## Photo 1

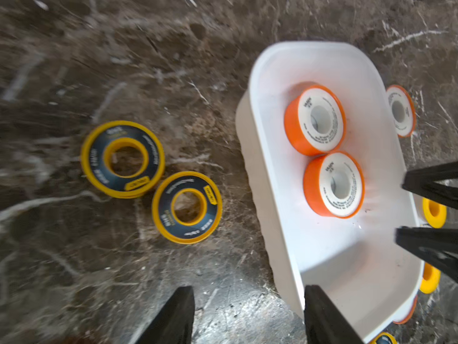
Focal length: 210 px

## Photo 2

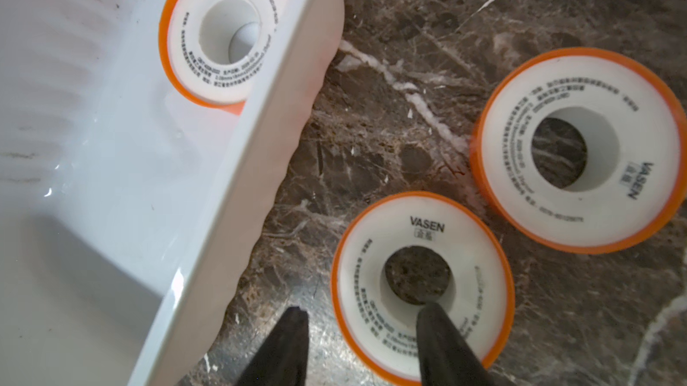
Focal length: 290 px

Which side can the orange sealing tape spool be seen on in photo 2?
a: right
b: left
b
